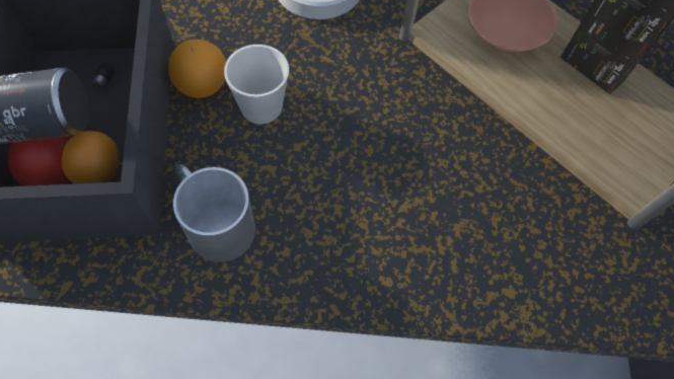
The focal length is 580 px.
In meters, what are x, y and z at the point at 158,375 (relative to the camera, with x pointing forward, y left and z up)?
(1.290, 0.394, -0.411)

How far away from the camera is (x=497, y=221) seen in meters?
0.734

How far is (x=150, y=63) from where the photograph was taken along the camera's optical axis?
697mm

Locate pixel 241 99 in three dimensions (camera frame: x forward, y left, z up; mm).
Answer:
(722, 118, 112)

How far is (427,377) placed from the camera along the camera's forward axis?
51.68 inches

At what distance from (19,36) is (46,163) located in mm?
214

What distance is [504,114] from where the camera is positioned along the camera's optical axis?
79.6 cm

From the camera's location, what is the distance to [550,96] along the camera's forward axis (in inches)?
31.55

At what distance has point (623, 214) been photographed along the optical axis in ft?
2.439

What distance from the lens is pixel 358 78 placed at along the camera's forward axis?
32.29 inches

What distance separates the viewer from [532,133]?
77.6 cm

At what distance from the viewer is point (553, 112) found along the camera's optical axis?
2.592ft

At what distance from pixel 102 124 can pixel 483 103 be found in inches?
20.36

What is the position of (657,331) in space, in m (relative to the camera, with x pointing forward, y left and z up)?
(0.682, -0.370, -0.164)
